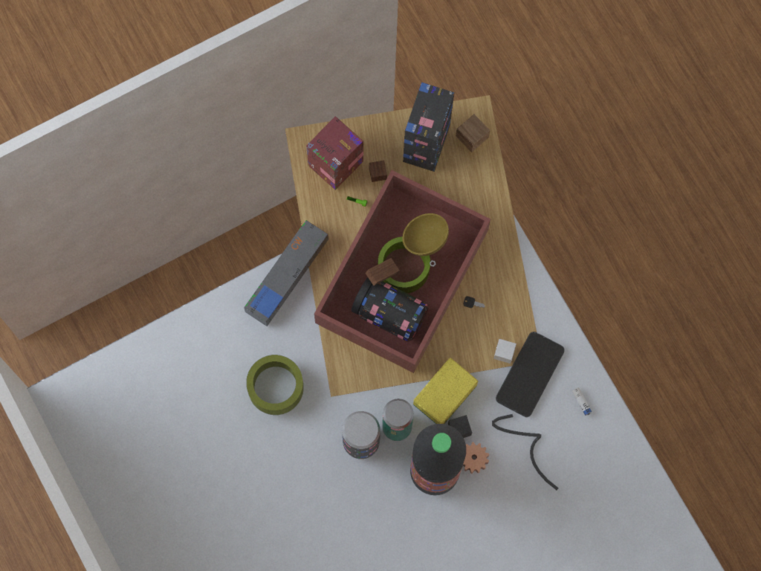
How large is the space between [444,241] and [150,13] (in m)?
1.387

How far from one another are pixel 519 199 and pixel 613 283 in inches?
11.34

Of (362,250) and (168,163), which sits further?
(168,163)

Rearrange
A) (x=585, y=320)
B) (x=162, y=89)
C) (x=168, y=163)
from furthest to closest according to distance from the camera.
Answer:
1. (x=585, y=320)
2. (x=168, y=163)
3. (x=162, y=89)

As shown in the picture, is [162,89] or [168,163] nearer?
[162,89]

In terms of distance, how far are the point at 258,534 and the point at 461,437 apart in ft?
1.448

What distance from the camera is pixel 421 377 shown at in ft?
11.091

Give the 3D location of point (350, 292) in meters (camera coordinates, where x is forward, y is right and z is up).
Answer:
(3.415, -0.055, -0.013)

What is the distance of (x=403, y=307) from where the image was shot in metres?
3.330

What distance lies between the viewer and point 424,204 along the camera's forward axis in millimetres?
3456

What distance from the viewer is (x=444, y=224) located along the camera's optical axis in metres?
3.368

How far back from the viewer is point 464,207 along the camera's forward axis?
133.07 inches

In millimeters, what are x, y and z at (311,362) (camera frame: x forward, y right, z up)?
(3388, -125, -138)

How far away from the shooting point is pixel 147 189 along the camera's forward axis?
147.77 inches

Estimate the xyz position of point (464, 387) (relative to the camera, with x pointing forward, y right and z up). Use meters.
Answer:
(3.336, 0.149, -0.181)

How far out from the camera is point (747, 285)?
427.4 cm

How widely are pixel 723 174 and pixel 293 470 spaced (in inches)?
58.77

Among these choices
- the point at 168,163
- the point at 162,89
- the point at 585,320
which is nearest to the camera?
the point at 162,89

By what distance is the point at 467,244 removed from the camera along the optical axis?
343.8 centimetres

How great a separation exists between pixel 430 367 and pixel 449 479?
276mm

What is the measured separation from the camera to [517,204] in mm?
4317

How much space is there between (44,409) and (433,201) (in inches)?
31.17
